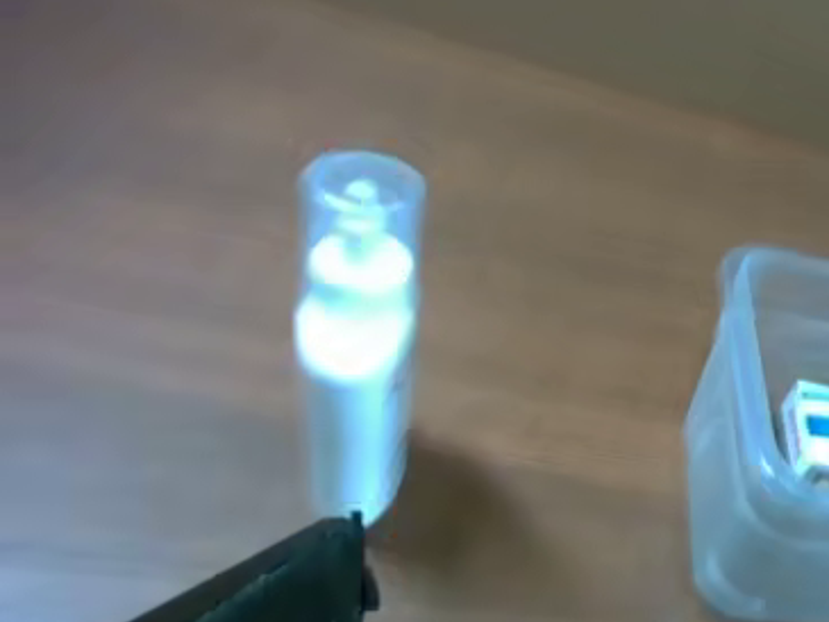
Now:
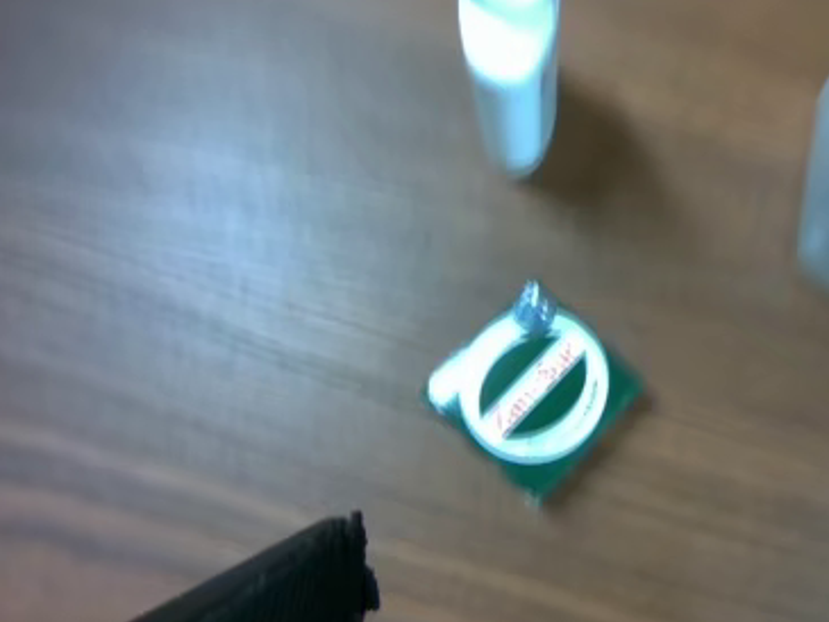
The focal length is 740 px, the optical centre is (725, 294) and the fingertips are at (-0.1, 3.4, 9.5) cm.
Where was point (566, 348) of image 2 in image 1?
out of view
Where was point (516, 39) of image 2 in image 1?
[366, 333]
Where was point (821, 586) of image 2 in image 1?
out of view
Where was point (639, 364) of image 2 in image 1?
out of view
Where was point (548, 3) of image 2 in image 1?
[404, 298]
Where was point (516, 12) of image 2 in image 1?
[369, 301]
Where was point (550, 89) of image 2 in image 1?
[401, 410]
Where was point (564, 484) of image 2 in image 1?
out of view
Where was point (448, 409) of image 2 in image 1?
out of view
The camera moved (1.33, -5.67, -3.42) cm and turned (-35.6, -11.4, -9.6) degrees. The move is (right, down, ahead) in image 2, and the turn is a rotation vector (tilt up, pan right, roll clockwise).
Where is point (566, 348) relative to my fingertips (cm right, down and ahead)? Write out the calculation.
Match in image 1: out of view, so can't triangulate
Depth by eye ≈ 28.4 cm
Right of the camera = (x - centre x) · depth / focal length = (566 - 725) · 28.4 / 740 = -6.1 cm
Down from the camera = (y - centre y) · depth / focal length = (348 - 294) · 28.4 / 740 = 2.1 cm
Offset = (right, down, depth) - fingertips = (-6.1, 2.1, 28.4) - (-0.1, 3.4, 9.5) = (-6.0, -1.3, 18.9) cm
Would closing now pinch that exact spot? no
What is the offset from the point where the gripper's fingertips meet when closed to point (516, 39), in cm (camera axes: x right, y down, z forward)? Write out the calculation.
Match in image 1: (366, 333)
Lens distortion: small
Without the rotation = (366, 333) rotated by (35.6, 11.4, 9.6) degrees = (526, -222)
Shift in y = -222 - 39 = -261 px
Pixels from centre = -222 - 294 = -516 px
Depth = (focal length · move down - pixels from centre · move ahead) / shift = (740 · (-5.67) - (-516) · (-3.42)) / (-261) = (-4195.8 - 1764.72) / (-261) = -5960.52 / (-261) = 22.8 cm
Right of the camera = (x - centre x) · depth / focal length = (516 - 725) · 22.8 / 740 = -6.4 cm
Down from the camera = (y - centre y) · depth / focal length = (39 - 294) · 22.8 / 740 = -7.9 cm
Offset = (right, down, depth) - fingertips = (-6.4, -7.9, 22.8) - (-0.1, 3.4, 9.5) = (-6.3, -11.3, 13.3) cm
Would closing now pinch that exact spot? no
